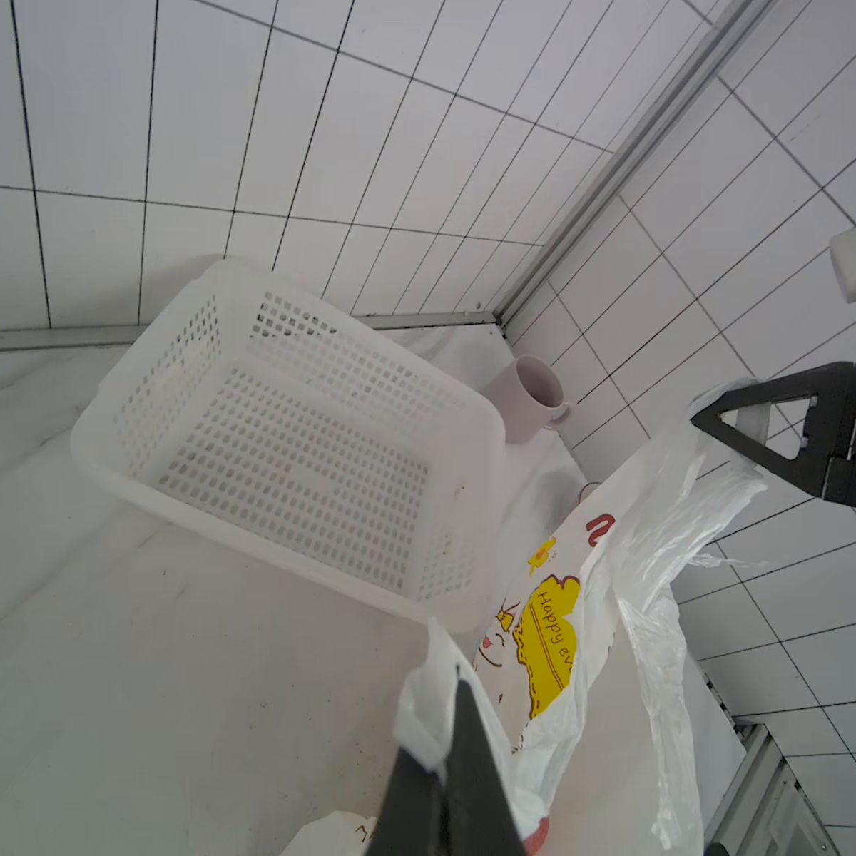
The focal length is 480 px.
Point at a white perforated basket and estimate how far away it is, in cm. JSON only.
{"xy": [264, 420], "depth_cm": 53.1}
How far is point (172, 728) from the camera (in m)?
0.36
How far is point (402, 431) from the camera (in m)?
0.60
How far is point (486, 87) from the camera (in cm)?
50.6
